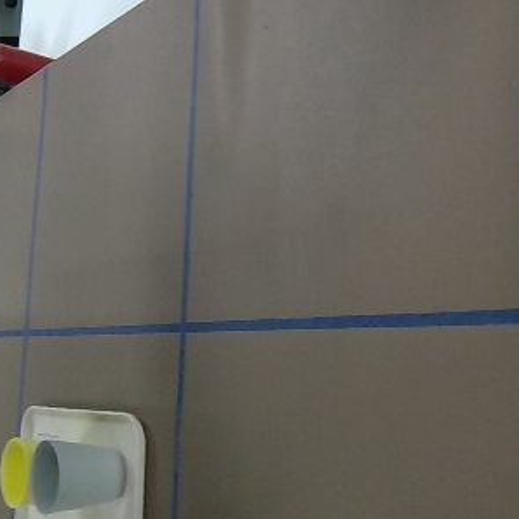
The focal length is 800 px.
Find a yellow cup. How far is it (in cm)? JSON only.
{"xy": [18, 453], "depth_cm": 92.3}
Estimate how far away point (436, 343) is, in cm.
55.7
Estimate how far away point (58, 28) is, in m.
1.454
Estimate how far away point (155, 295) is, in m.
0.868
